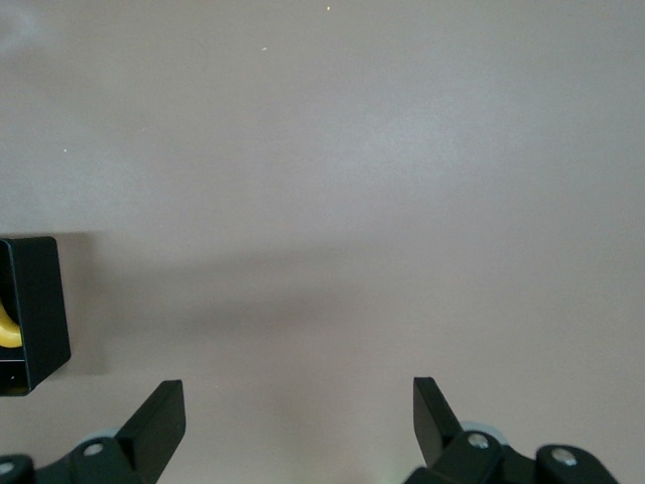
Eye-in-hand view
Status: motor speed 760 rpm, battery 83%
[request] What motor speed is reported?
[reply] The reported motor speed is 760 rpm.
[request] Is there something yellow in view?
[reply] Yes, part of a yellow object is visible near the left edge.
[request] Let me check the distance from the box seen at 35,304 to the spot at 180,58.
[reply] 43.9 centimeters.
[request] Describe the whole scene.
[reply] The photo shows a mostly empty, plain grey-beige surface with soft shadows and a few tiny bright specks. At the left edge is part of a black, box-like container with something curved and yellow inside it. Two black gripper fingers with metal screws reach in from the bottom.
[request] Tell me the distance from the viewpoint to the spot at 563,328.
[reply] 61.9 centimeters.
